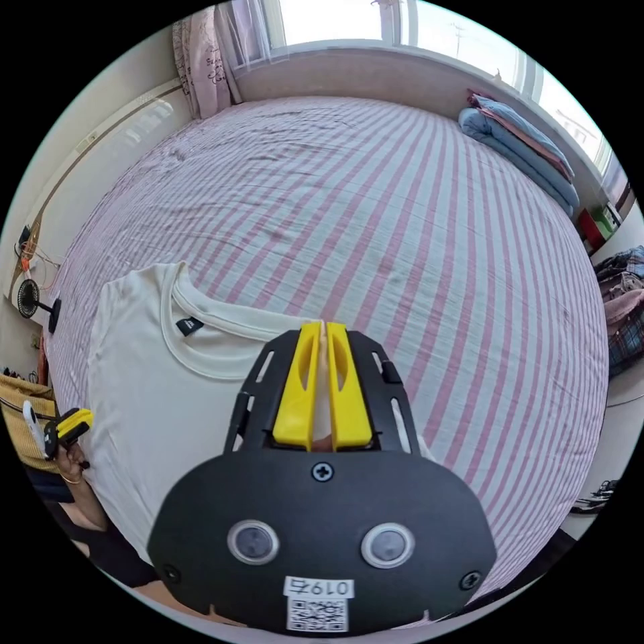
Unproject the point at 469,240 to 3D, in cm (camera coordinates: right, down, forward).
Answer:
(22.3, -12.9, 21.7)

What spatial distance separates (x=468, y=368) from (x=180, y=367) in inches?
13.31

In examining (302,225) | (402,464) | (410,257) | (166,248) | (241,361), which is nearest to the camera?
(402,464)

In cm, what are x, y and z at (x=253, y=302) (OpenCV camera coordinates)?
(-7.8, -2.7, 20.7)

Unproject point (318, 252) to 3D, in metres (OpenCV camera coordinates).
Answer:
(-0.005, -0.091, 0.223)

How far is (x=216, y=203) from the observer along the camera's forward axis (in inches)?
11.05

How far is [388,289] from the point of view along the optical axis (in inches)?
7.97

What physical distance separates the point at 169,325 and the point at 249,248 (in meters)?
0.152

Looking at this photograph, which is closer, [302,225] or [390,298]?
[390,298]

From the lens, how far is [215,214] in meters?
0.270

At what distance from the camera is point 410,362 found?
0.583 ft

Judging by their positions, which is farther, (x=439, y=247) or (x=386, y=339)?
(x=439, y=247)

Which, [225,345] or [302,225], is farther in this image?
[302,225]

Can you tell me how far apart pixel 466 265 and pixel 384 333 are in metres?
0.160

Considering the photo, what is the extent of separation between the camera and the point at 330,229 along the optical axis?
23.3cm

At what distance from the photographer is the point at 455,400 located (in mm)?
160

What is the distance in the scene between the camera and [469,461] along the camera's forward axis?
5.34 inches

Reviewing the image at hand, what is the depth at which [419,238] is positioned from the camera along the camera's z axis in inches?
8.67

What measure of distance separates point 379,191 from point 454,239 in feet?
0.458

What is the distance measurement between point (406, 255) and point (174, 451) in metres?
0.384

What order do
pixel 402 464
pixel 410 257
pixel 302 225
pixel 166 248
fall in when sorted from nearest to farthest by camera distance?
pixel 402 464 < pixel 410 257 < pixel 302 225 < pixel 166 248

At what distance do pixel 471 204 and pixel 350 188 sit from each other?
0.770 feet

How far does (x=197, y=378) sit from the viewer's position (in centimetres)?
18.6
